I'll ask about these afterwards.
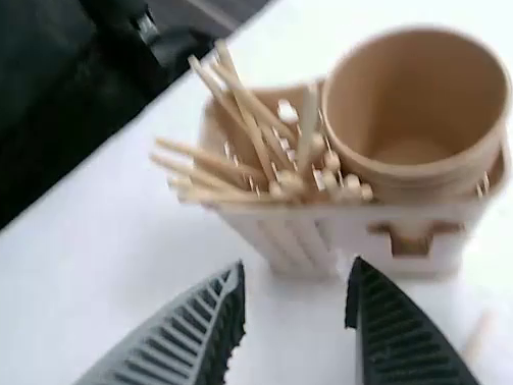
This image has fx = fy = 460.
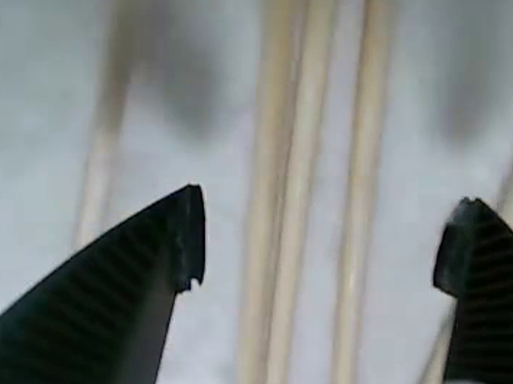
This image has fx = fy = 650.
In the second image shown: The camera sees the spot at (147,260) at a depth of eleven centimetres.
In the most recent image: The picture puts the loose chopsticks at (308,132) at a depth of fourteen centimetres.
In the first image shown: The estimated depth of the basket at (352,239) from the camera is twenty-five centimetres.
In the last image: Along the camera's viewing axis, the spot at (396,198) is sixteen centimetres out.
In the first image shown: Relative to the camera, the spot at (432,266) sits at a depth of twenty-nine centimetres.
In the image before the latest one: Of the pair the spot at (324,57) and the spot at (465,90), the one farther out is the spot at (324,57).
